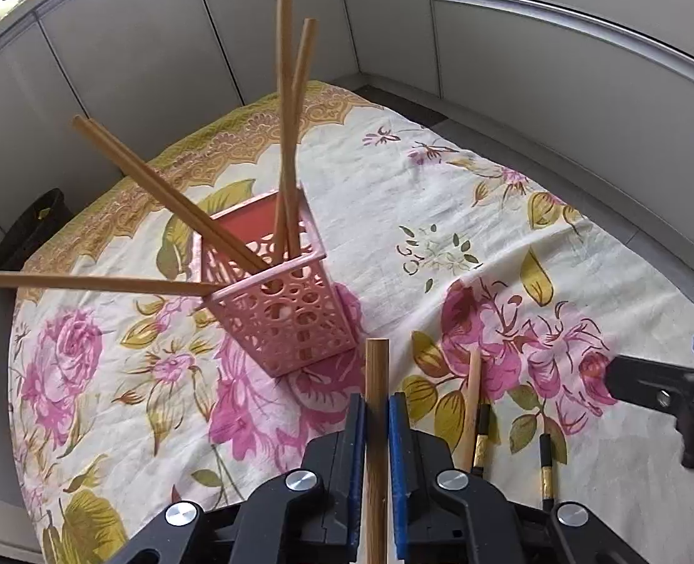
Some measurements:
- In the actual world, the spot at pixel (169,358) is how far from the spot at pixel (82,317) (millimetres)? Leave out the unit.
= 164
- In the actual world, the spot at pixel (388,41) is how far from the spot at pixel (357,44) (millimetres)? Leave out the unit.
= 168
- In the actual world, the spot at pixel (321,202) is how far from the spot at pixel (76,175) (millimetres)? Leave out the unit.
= 894
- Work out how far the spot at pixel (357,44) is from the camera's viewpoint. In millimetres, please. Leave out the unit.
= 1084
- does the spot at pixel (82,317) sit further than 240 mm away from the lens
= Yep
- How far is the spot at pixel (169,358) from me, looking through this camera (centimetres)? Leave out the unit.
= 31.0
